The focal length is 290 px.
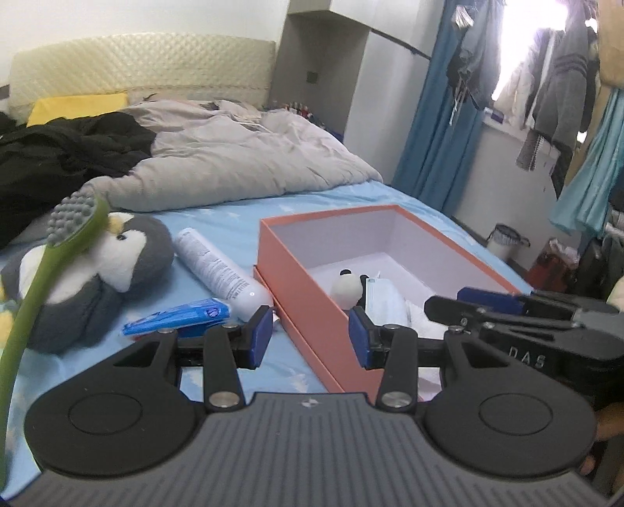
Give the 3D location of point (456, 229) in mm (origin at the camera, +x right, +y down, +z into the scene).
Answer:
(463, -54, 858)

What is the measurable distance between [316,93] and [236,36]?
797 millimetres

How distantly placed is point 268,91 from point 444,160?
1476 mm

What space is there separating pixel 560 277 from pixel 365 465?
1846mm

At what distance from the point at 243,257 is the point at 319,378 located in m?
0.272

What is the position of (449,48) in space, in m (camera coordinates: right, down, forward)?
(1.109, -1.601, 1.772)

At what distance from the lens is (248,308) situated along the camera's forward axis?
1.288 ft

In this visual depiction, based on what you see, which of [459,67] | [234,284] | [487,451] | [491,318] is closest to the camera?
[487,451]

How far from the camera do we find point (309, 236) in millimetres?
505

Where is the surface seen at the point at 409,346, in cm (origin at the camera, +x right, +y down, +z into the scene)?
(3.2, 3.2, 8.8)

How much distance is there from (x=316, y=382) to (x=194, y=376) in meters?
0.155

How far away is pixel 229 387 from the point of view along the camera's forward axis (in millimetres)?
65

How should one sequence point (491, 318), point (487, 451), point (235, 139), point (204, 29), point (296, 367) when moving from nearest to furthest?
point (487, 451) → point (491, 318) → point (296, 367) → point (235, 139) → point (204, 29)

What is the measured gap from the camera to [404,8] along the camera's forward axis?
1.501m

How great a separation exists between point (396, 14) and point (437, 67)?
2.067 feet

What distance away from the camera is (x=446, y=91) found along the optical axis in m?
1.964

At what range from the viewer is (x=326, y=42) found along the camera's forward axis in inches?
73.23

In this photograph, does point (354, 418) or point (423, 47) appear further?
point (423, 47)

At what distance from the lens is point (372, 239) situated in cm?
60.2

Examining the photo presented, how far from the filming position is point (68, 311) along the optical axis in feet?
0.861

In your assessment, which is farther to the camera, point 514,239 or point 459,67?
point 514,239

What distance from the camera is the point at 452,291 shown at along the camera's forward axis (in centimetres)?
50.6

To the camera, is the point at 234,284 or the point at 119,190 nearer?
the point at 234,284
